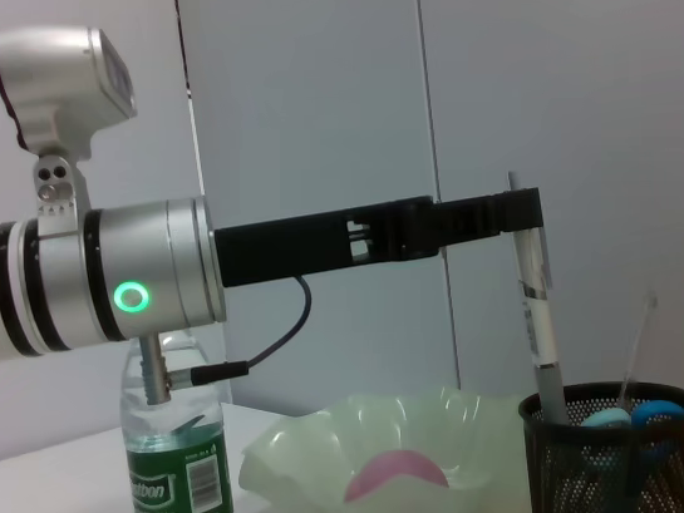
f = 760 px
1. What's the z-distance of the ruler at (638, 344) from the camera? Report lengths in millimetres. Roughly is fine. Digits only.
491
2. Tell me how much more distant the surface at (279, 394) is than the surface at (633, 67). Report lengths in millimetres. Roughly is fine. Digits only.
386
3. Out of the grey pen at (540, 326) and the surface at (166, 58), which is closer in?
grey pen at (540, 326)
